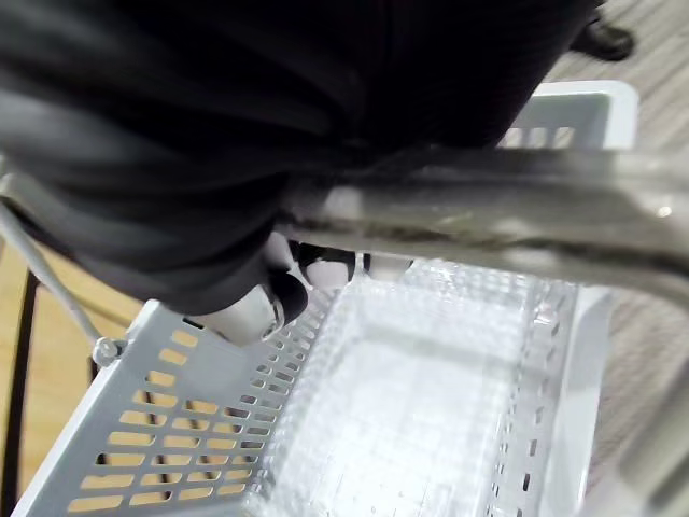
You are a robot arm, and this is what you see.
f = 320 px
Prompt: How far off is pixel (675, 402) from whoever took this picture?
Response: 54 millimeters

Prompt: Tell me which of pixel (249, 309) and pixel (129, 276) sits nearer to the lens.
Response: Pixel (129, 276)

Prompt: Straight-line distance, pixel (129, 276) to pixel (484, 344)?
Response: 325 millimeters

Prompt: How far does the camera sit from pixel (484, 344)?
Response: 322 millimeters

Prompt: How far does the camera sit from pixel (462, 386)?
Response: 317 millimeters

